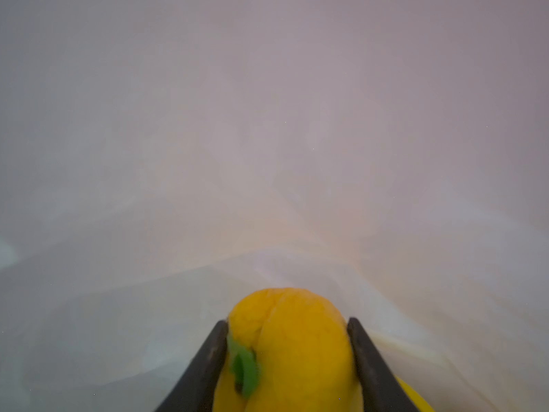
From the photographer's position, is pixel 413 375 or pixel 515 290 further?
pixel 515 290

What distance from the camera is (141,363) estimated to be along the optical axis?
0.623ft

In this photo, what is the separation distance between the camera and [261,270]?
235 mm

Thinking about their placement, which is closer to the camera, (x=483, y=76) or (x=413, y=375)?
(x=413, y=375)

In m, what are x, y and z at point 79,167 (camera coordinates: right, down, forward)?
(-0.250, -0.047, 0.315)

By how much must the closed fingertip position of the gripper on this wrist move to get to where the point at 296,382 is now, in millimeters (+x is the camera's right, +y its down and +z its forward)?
(1, -1, -29)

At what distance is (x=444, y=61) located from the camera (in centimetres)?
28.0

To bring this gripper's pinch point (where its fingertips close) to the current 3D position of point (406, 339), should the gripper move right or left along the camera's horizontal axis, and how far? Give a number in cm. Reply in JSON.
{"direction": "right", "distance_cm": 11.1}

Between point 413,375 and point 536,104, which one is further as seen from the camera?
point 536,104

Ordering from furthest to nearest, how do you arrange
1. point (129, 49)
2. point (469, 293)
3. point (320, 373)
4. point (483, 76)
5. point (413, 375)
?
point (129, 49), point (483, 76), point (469, 293), point (413, 375), point (320, 373)

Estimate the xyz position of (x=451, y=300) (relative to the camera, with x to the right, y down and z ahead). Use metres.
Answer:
(0.174, 0.086, 0.217)

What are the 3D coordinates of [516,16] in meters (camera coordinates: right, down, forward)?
(0.251, -0.184, 0.219)

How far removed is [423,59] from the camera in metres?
0.29

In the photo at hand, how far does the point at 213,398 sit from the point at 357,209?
25.0 cm

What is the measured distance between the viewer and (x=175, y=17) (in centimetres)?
31.7

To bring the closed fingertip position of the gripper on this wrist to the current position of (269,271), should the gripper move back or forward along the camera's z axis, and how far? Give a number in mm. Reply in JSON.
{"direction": "forward", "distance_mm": 139}

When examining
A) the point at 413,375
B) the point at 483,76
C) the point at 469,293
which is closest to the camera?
the point at 413,375

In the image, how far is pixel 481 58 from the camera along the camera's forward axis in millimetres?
253

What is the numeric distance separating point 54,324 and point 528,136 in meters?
0.52

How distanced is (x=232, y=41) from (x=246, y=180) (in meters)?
0.25

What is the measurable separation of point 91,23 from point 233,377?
0.36m

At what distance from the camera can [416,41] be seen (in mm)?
290

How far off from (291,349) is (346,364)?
19 mm

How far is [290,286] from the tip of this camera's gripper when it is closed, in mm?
133

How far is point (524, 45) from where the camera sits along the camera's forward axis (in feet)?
0.73

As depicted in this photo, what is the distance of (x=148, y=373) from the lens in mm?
186

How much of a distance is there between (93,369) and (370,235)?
0.27 m
